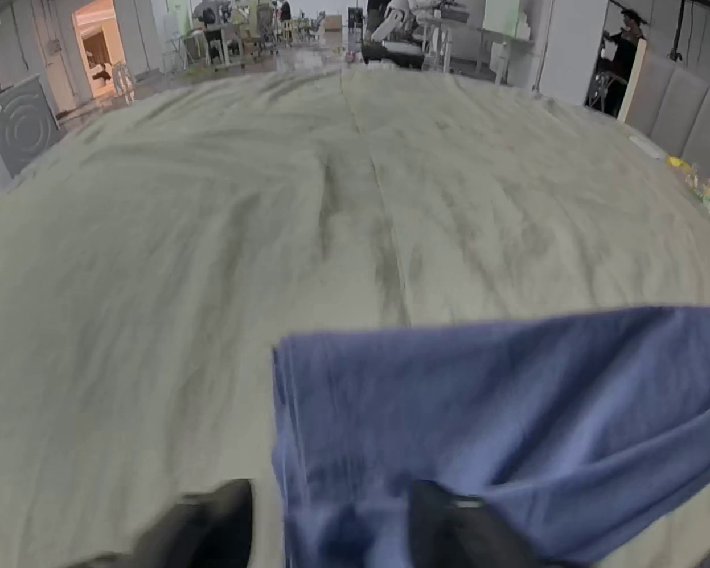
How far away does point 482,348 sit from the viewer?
0.596 ft

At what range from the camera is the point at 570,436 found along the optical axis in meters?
0.15

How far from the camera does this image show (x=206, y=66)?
4332 millimetres

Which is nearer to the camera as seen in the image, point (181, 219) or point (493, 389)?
point (493, 389)

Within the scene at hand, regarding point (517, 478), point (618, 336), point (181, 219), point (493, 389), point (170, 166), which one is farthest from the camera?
point (170, 166)

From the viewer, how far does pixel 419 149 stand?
0.36 m

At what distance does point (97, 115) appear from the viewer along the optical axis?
79.1 cm

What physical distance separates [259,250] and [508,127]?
48.8 cm

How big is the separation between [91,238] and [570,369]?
1.359 ft

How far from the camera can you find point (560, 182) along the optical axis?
1.157 feet

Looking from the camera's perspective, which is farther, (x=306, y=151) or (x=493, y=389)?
(x=306, y=151)

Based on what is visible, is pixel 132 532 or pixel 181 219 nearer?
pixel 132 532

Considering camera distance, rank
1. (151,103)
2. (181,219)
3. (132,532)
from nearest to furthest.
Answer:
(132,532) → (181,219) → (151,103)

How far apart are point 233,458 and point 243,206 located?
0.21 metres

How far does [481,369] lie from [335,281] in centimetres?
10.5

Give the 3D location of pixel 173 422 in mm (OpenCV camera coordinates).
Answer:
(-93, 68, 137)

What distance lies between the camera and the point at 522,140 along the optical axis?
0.45m

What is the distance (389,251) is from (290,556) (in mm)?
194

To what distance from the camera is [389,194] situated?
283 mm

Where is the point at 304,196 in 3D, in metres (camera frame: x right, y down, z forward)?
(-0.042, -0.077, 0.277)

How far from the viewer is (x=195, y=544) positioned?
5.3 cm

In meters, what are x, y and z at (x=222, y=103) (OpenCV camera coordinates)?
(-0.247, -0.366, 0.550)

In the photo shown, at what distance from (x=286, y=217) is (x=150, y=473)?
205 mm
